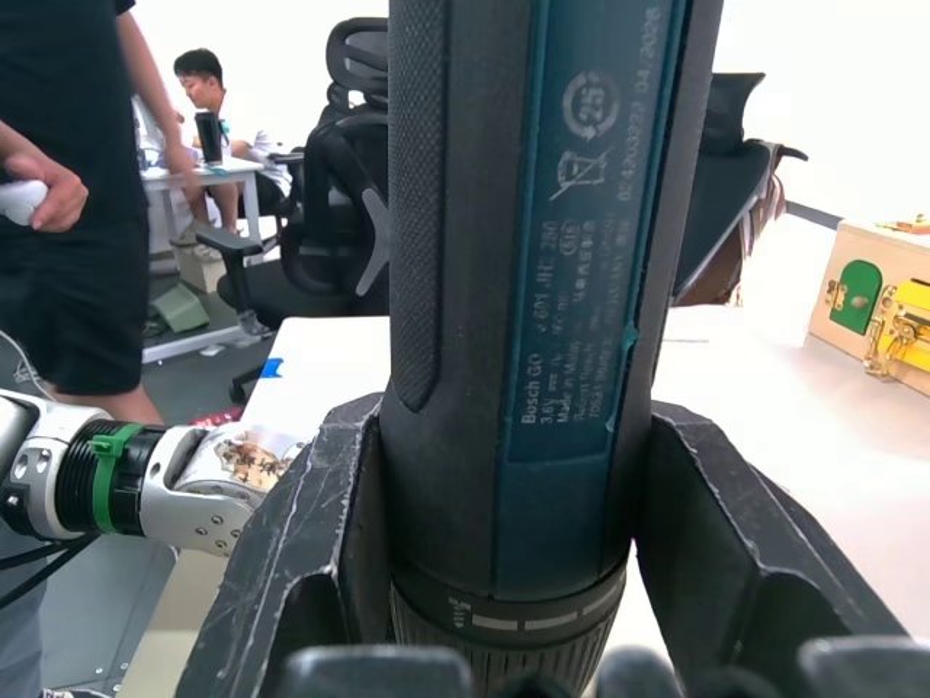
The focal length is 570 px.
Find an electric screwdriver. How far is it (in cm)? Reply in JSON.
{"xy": [547, 117], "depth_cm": 5.5}
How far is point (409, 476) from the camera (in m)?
0.073
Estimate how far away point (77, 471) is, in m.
0.298
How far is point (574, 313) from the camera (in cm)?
6.1
